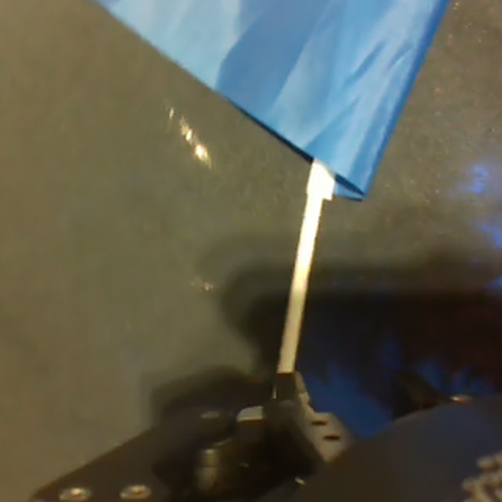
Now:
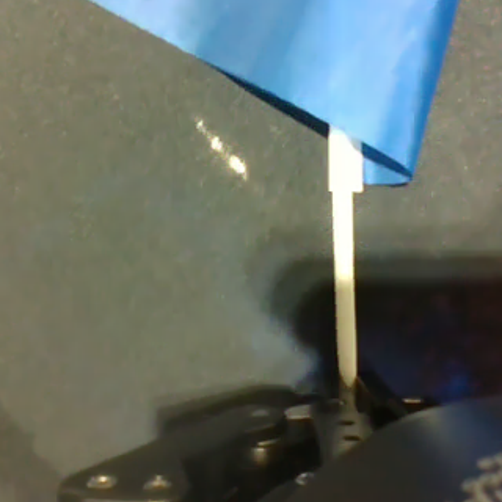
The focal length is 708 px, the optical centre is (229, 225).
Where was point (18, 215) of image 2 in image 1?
[51, 192]
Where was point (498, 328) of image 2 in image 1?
[410, 306]
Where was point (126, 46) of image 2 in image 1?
[146, 68]
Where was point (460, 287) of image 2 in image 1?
[385, 273]
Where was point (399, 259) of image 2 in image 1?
[341, 249]
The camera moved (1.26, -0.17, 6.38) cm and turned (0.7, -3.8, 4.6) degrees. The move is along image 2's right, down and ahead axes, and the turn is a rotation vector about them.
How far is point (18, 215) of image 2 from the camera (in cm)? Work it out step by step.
Match in image 1: (51, 192)
Lens distortion: small
Corrected for the turn = (51, 192) rotated by (-0.7, 3.8, -4.6) degrees = (99, 213)
Shift in x = 99 − 18 = 81 px
Pixels from centre = 99 − 229 = -130 px
Depth = (focal length × move right − pixels from centre × move ahead) ÷ shift = (708 × 1.26 − (-130) × 6.38) ÷ 81 = (892.08 − (-829.4)) ÷ 81 = 1721.48 ÷ 81 = 21.3 cm
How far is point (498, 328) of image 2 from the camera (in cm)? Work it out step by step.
Match in image 1: (410, 306)
Lens distortion: small
Corrected for the turn = (410, 306) rotated by (-0.7, 3.8, -4.6) degrees = (468, 299)
Shift in x = 468 − 498 = -30 px
Pixels from centre = 468 − 229 = 239 px
Depth = (focal length × move right − pixels from centre × move ahead) ÷ shift = (708 × 1.26 − 239 × 6.38) ÷ (-30) = (892.08 − 1524.82) ÷ (-30) = -632.74 ÷ (-30) = 21.1 cm
